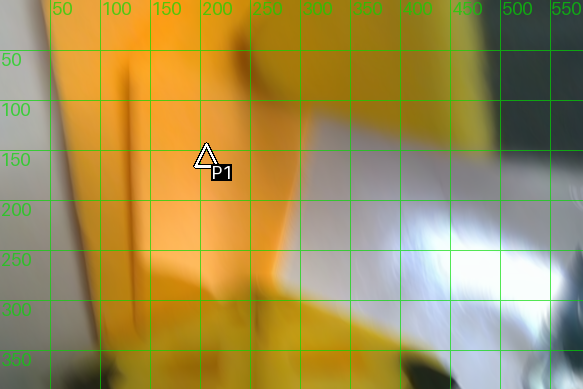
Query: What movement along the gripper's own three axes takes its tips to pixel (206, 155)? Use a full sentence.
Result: To touch pixel (206, 155), the robot must shift its gripper 10 millimeters left, 34 millimeters up and 4 millimeters forward.
